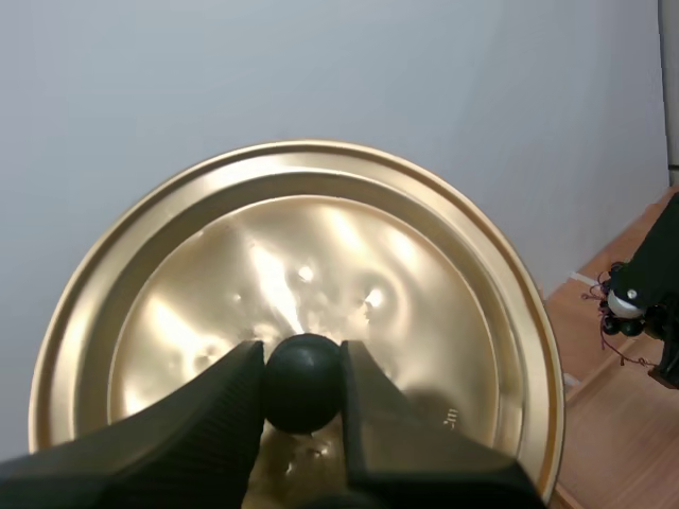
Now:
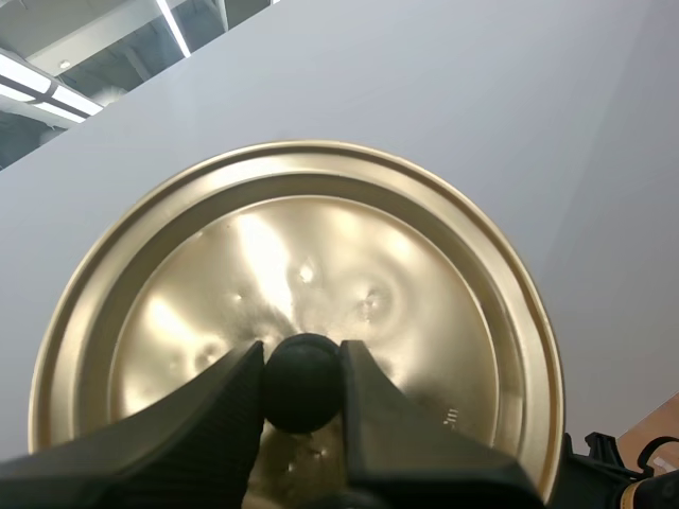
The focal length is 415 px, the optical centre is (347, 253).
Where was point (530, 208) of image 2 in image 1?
[429, 88]
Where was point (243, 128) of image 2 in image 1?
out of view
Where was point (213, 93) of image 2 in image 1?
out of view
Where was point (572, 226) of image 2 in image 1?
[472, 114]
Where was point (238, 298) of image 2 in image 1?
moved
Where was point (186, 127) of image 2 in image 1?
out of view
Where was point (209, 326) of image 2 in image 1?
moved
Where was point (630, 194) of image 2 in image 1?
[532, 82]
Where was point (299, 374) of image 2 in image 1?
moved
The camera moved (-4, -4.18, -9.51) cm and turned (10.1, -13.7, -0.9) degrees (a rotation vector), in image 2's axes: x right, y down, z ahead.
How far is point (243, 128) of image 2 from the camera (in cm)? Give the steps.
In image 1: out of view, so can't triangulate
Depth by eye ≈ 45.4 cm
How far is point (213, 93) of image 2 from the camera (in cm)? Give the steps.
In image 1: out of view, so can't triangulate
Depth by eye ≈ 44.4 cm
